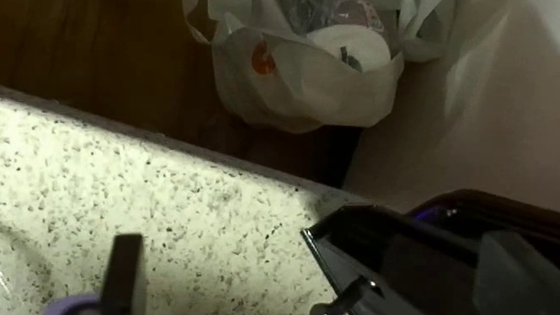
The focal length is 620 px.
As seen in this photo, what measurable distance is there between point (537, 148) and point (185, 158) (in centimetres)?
51.0

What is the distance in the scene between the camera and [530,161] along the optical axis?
737 mm

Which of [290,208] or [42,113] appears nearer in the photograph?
[42,113]

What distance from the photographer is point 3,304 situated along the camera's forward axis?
0.325 metres

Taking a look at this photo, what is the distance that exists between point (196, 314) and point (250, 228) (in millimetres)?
60

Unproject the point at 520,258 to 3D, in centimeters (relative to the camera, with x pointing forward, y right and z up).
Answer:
(14.9, 5.5, -2.4)

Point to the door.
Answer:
(416, 290)

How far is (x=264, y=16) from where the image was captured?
883 millimetres

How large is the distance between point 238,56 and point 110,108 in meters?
0.290

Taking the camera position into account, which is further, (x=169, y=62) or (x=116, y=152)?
(x=169, y=62)

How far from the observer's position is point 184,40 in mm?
1169

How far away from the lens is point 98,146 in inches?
13.14

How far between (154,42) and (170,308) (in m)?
0.873

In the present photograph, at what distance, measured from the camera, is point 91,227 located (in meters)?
0.336

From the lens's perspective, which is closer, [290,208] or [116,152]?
[116,152]

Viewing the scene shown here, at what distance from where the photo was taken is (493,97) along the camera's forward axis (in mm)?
842

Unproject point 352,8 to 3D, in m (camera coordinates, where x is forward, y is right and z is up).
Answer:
(0.856, 0.093, 0.197)

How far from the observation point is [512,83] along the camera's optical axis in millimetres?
815
